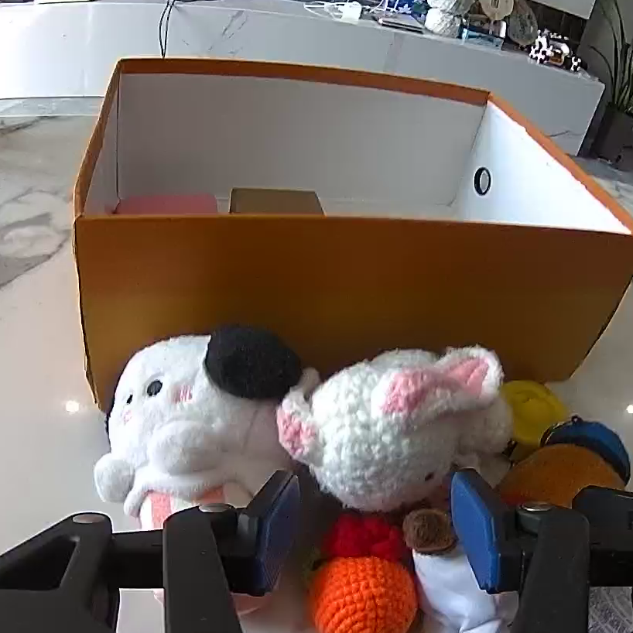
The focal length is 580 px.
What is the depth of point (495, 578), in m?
0.100
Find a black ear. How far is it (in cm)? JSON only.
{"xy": [253, 362], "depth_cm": 20.5}
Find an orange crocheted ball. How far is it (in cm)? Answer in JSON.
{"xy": [363, 593], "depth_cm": 19.7}
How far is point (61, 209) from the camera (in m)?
0.388
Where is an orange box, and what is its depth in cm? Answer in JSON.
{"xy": [354, 285], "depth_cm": 26.0}
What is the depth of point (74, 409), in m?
0.269
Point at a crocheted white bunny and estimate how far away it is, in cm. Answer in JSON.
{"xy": [392, 432], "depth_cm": 18.2}
